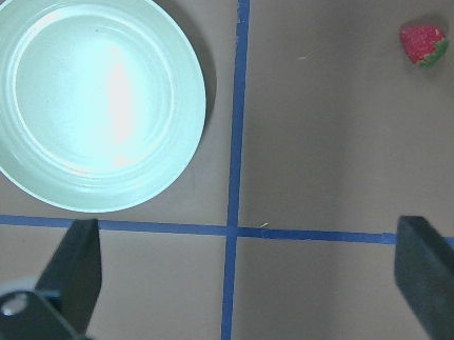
Query: If the image gets a direction arrow showing which way the red strawberry @ (425, 41) must move to reach the gripper, does it point right or left?
Result: left
Query: From the camera's view, which side of the gripper is the red strawberry @ (425, 41) not on, left or right?
Result: left
